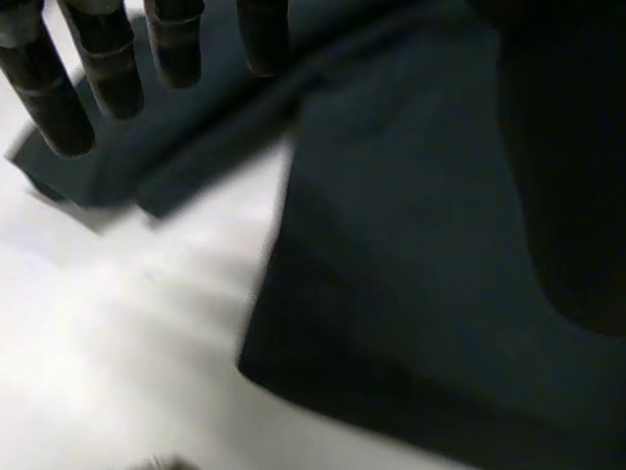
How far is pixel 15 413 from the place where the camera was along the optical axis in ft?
0.869

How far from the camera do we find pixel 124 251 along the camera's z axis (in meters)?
0.309

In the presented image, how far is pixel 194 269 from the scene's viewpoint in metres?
0.275

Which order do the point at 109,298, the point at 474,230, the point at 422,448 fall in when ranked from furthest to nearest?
the point at 109,298 > the point at 474,230 > the point at 422,448

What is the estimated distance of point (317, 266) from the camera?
245 millimetres

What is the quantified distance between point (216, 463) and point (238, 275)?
9.1cm

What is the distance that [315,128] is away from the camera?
304mm

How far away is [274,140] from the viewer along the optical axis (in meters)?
0.316

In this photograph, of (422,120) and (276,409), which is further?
(422,120)

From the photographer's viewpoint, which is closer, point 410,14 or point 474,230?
point 474,230

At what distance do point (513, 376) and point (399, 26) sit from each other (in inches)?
8.52

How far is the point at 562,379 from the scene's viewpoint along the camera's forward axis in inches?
7.12

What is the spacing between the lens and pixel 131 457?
0.221 metres

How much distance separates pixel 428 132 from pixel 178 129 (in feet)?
0.471

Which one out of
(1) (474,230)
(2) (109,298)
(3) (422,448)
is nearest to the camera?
(3) (422,448)

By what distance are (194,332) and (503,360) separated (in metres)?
0.137

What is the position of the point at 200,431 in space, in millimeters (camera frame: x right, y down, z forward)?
(-47, 82, 216)

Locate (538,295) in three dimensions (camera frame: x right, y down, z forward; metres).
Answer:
(0.084, 0.023, 0.203)

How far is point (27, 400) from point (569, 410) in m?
0.254

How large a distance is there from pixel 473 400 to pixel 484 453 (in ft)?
0.062

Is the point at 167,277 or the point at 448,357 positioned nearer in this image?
the point at 448,357

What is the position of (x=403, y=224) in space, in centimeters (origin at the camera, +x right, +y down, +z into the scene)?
(4.0, -0.4, 24.2)

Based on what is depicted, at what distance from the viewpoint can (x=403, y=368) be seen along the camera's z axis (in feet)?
0.664
